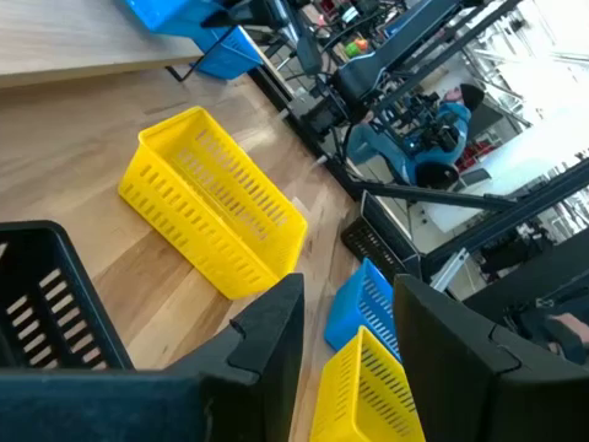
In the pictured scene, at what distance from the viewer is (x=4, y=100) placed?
10.95 inches

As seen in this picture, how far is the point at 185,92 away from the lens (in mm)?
487

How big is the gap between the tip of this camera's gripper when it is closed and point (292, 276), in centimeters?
1.9

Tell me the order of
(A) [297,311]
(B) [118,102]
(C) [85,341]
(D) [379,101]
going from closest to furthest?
1. (A) [297,311]
2. (C) [85,341]
3. (B) [118,102]
4. (D) [379,101]

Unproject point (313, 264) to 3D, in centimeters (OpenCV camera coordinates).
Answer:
(2.4, 5.3, 48.6)

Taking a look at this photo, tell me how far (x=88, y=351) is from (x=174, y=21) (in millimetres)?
315

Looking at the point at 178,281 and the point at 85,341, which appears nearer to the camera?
the point at 85,341

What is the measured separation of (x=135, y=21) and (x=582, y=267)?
3.009 metres

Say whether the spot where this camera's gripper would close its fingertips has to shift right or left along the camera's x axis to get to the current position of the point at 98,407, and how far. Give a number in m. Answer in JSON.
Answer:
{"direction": "left", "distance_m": 0.034}

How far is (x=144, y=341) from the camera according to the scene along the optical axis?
25.2cm

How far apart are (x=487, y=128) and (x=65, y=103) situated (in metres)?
3.964

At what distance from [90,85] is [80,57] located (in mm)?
64

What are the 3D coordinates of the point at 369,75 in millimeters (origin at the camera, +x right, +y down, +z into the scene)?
(119, -228, 618)

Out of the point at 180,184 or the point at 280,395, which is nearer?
the point at 280,395

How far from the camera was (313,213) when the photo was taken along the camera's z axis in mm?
578

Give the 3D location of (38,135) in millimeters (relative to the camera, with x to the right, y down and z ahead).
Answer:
(-175, -58, 282)

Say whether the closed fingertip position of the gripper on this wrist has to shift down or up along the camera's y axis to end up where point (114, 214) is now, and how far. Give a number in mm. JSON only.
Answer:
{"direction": "up", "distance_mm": 25}

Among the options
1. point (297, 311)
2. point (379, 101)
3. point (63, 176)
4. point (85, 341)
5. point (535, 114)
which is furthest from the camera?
point (535, 114)

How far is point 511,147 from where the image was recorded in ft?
11.768

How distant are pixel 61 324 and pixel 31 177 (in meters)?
0.120

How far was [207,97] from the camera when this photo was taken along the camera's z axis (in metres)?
0.527

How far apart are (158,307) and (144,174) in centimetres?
9.3

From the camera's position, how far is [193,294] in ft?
1.008

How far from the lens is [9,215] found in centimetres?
23.4

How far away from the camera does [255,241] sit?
406 millimetres

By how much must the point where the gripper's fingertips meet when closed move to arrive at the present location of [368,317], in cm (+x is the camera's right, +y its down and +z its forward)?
(7.7, 10.1, 38.5)
